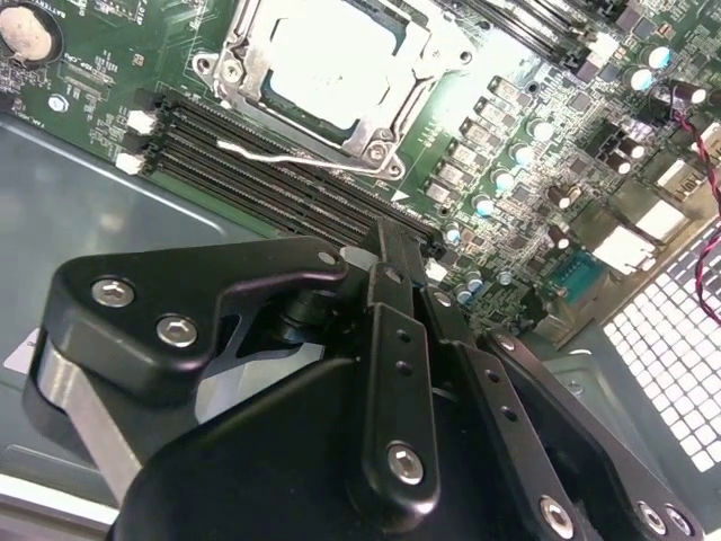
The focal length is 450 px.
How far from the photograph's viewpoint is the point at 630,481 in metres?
0.084

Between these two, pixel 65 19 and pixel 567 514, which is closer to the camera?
pixel 567 514

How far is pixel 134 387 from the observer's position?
0.218ft

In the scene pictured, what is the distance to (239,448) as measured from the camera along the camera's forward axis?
0.062 m

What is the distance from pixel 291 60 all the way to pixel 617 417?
196mm

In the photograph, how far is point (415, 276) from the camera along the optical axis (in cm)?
12.9

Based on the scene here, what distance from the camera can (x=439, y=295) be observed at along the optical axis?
0.416 ft

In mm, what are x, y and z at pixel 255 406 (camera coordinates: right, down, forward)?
(-16, 22, 70)

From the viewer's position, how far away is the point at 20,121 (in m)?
0.204

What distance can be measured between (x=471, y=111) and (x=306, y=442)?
17.2 centimetres

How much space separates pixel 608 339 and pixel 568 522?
0.165m

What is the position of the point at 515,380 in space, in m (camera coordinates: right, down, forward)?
(0.038, 0.027, 0.107)

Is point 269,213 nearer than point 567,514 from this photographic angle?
No

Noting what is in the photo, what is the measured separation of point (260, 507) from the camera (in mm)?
56

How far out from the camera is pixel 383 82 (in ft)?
0.609

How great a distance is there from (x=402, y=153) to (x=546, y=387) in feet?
0.439

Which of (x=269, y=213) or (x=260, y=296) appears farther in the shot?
(x=269, y=213)

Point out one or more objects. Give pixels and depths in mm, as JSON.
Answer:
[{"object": "cpu", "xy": [328, 61], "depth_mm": 181}, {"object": "metal-framed socket", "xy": [388, 141], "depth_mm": 202}]
